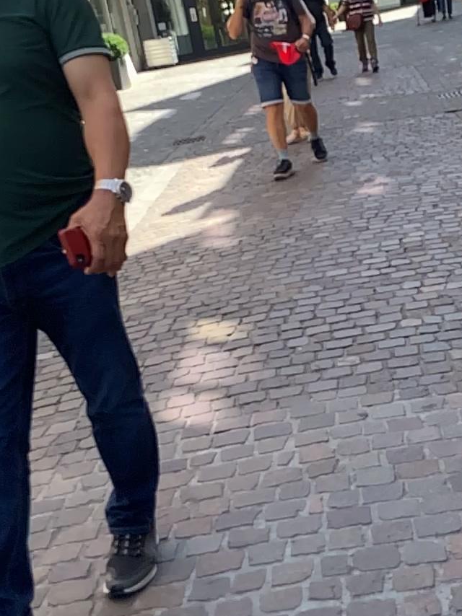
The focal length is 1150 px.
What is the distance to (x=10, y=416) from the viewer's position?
2549 millimetres

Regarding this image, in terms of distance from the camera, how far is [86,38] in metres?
2.45

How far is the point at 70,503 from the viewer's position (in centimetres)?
318

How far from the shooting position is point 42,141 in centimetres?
244

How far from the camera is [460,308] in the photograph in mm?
4393

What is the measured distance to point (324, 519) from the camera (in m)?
2.89

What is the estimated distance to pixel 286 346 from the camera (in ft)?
14.2
